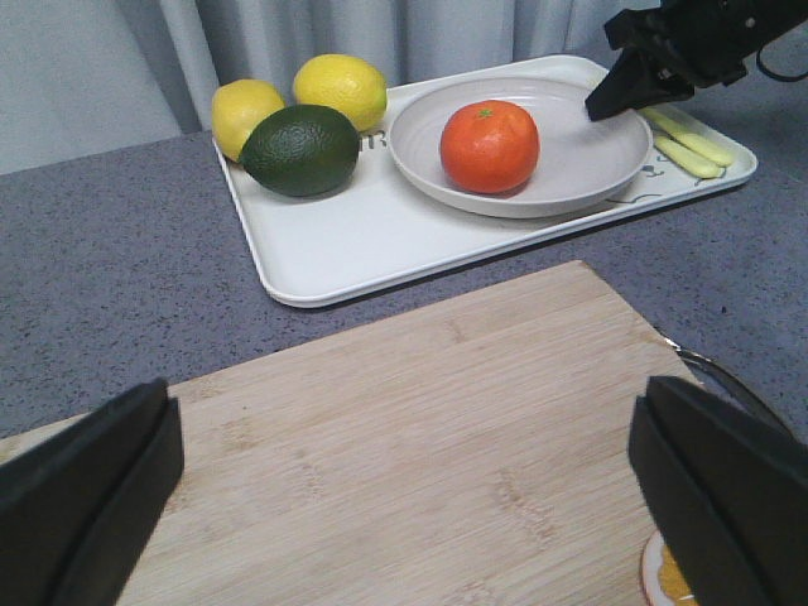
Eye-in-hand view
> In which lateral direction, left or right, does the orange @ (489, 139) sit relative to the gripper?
Right
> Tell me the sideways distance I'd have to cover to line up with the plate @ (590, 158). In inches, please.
Right 6.0 in
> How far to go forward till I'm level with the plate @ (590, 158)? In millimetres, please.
397 mm
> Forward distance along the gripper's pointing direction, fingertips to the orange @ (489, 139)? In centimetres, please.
34.8 cm
